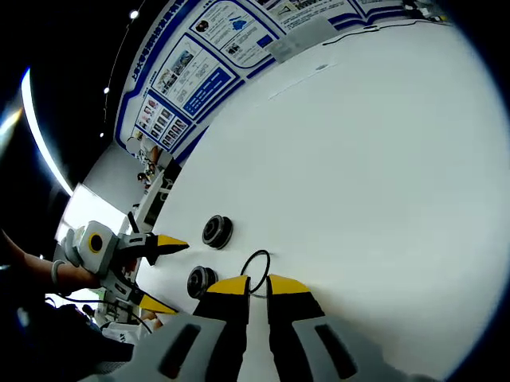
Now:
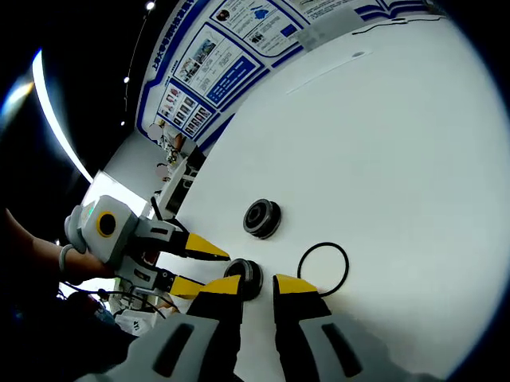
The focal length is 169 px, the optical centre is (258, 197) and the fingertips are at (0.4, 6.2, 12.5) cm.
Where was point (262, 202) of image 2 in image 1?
[216, 218]
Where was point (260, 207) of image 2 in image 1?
[214, 222]
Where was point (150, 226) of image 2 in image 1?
[128, 239]
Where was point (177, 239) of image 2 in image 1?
[150, 241]
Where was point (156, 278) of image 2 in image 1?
[130, 293]
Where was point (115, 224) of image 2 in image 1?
[102, 243]
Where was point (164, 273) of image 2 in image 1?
[136, 290]
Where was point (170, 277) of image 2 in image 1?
[140, 294]
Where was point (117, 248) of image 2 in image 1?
[104, 262]
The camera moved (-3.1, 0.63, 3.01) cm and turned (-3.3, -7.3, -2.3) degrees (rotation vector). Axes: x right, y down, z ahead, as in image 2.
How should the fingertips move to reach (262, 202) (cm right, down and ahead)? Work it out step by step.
Same point in image 1: (216, 218)
Lens distortion: small
With the camera's turn undone = (216, 218) rotated by (3.3, 7.3, 2.3) degrees = (238, 207)
Parallax in x = 238 − 262 = -24 px
Pixels from centre = 238 − 258 = -20 px
Depth = (focal length × move right − pixels from centre × move ahead) ÷ parallax = (169 × (-3.1) − (-20) × 3.01) ÷ (-24) = (-523.9 − (-60.2)) ÷ (-24) = -463.7 ÷ (-24) = 19.3 cm
Right of the camera = (x − centre x) × depth ÷ focal length = (262 − 258) × 19.3 ÷ 169 = 0.5 cm
Down from the camera = (y − centre y) × depth ÷ focal length = (202 − 197) × 19.3 ÷ 169 = 0.6 cm
From the fingertips = (right, down, depth) − fingertips = (0.5, 0.6, 19.3) − (0.4, 6.2, 12.5) = (0.1, -5.6, 6.8) cm
Would closing now pinch that exact spot? no
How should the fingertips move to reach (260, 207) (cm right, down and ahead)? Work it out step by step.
Same point in image 1: (214, 222)
Lens distortion: too large to triangulate
Depth ≈ 18.3 cm
Right of the camera = (x − centre x) × depth ÷ focal length = (260 − 258) × 18.3 ÷ 169 = 0.2 cm
Down from the camera = (y − centre y) × depth ÷ focal length = (207 − 197) × 18.3 ÷ 169 = 1.1 cm
From the fingertips = (right, down, depth) − fingertips = (0.2, 1.1, 18.3) − (0.4, 6.2, 12.5) = (-0.2, -5.1, 5.8) cm
Would closing now pinch that exact spot? no
